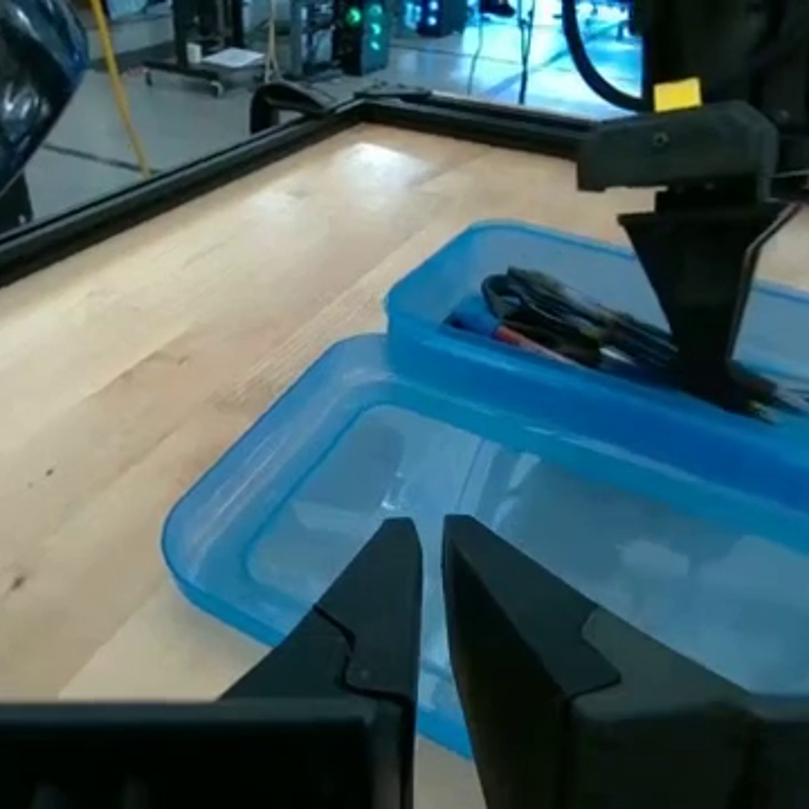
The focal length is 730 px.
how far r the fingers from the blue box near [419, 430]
19.6 centimeters
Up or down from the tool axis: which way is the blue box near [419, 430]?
down
